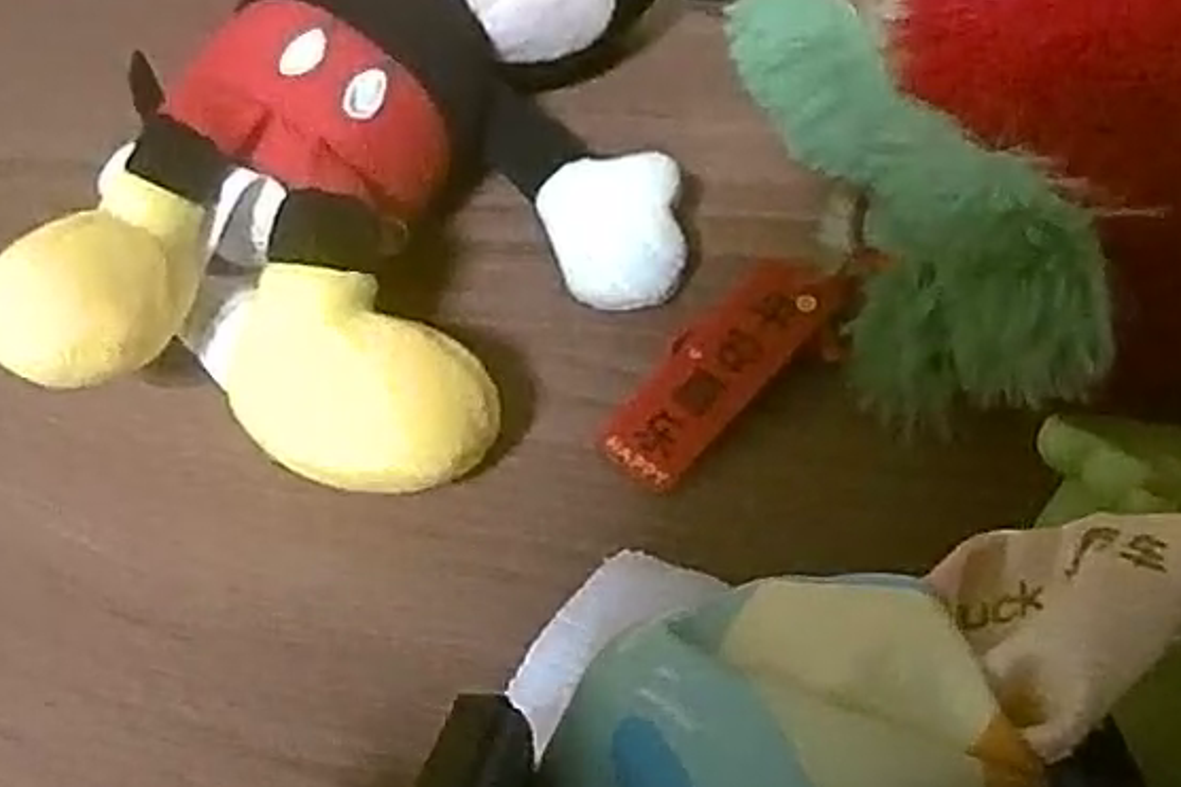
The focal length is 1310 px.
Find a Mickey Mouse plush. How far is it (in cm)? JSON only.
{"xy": [412, 58], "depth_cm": 18.7}
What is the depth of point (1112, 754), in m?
0.105
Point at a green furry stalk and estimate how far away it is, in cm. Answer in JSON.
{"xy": [963, 270], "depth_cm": 15.4}
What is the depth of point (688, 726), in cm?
10.5
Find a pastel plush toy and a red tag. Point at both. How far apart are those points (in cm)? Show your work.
Pastel plush toy: at (768, 754), depth ≈ 10.3 cm
Red tag: at (730, 376), depth ≈ 18.3 cm
Gap in the image plane ≈ 3.2 cm
Depth gap = 18.3 − 10.3 = 8.0 cm
Total distance = √(gap in the image plane² + depth gap²) = √(3.2² + 8.0²) = 8.6 cm
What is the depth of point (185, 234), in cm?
16.6
